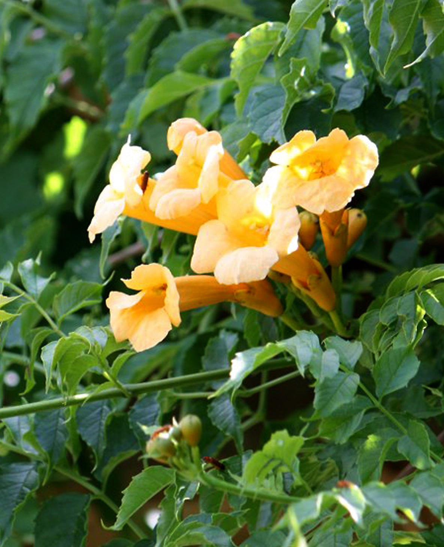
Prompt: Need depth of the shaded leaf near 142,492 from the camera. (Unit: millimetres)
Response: roughly 663 millimetres

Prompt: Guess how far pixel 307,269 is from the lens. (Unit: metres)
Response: roughly 0.682 metres

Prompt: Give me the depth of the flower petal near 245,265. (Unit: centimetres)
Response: roughly 62.4 centimetres

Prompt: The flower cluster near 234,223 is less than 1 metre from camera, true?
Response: yes

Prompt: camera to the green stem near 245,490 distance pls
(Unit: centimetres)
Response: roughly 57.4 centimetres

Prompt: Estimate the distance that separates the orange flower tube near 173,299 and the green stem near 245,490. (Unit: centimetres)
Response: roughly 10.6 centimetres

